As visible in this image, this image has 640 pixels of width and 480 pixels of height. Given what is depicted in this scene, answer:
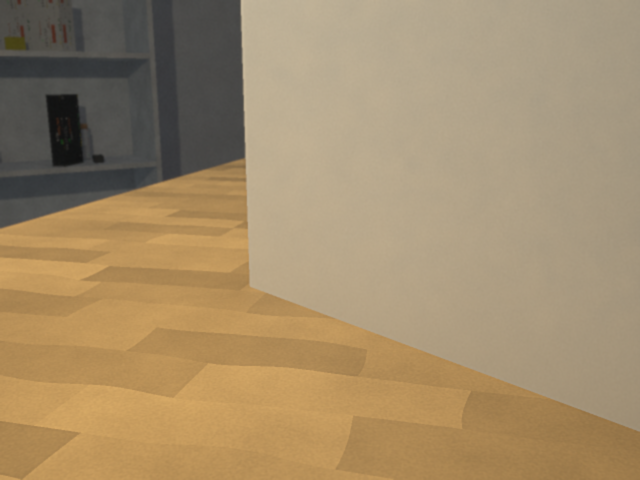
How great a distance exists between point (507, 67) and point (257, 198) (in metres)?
0.11

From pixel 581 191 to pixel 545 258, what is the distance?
19 mm

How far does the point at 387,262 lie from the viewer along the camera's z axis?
19.6cm

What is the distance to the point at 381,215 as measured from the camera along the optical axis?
0.19 metres

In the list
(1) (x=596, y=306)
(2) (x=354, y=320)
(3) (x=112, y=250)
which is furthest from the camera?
(3) (x=112, y=250)

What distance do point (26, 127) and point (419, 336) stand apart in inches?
79.39

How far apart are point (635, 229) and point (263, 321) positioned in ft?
0.39

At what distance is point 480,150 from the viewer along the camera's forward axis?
6.50 inches

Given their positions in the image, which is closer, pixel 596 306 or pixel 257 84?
pixel 596 306

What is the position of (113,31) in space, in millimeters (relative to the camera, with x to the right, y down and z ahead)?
(-643, -650, 2033)

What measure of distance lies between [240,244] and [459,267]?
6.44 inches

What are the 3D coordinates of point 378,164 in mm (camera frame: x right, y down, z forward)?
(17, -22, 192)

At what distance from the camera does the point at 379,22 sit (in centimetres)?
18.3

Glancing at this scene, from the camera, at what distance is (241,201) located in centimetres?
44.0

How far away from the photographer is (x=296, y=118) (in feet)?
0.71

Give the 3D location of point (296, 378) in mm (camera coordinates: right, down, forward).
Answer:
(-6, 37, 173)

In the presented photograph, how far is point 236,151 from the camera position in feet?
8.49

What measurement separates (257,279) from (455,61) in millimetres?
117

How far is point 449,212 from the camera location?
0.17m

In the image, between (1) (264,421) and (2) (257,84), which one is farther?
(2) (257,84)

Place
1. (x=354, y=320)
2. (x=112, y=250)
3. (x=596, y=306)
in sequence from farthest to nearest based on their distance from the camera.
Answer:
(x=112, y=250), (x=354, y=320), (x=596, y=306)

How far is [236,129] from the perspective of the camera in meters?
2.57
